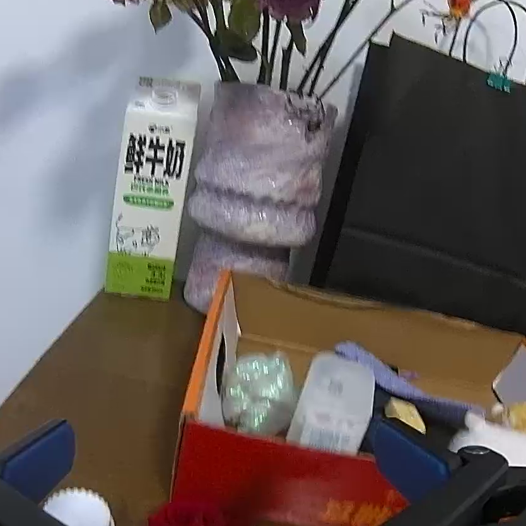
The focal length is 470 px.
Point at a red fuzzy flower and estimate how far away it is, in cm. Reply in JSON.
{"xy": [195, 525], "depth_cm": 21.6}
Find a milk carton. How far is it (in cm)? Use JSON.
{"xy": [147, 193], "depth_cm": 47.0}
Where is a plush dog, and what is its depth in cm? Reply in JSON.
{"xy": [520, 427], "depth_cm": 31.9}
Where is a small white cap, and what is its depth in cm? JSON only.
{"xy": [78, 512], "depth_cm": 22.8}
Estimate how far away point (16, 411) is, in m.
0.312
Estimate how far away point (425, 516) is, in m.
0.071
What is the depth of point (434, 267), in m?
0.451
